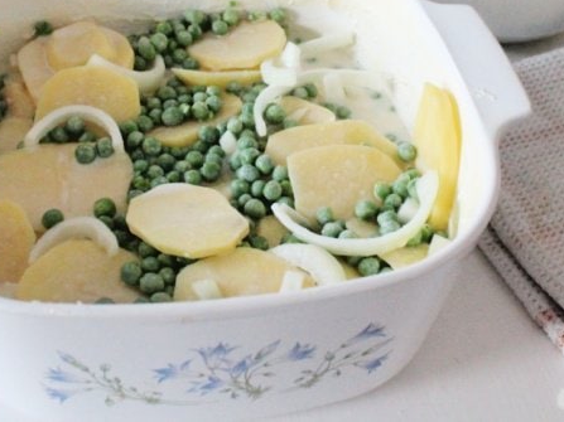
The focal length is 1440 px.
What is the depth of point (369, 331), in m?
0.512
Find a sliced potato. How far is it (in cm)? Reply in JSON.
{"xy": [48, 182], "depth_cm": 61.0}
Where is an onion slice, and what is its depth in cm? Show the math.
Location: (370, 242)
Endpoints: (297, 237), (429, 213)
Size in pixels = √((429 - 297)² + (237 - 213)²) = 134 px
Actual size ≈ 5.3 cm
Distance = focal length × actual size / size in pixels = 1440 × 5.3 / 134 = 57.0 cm
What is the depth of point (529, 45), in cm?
73.1
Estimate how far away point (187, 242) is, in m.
0.567
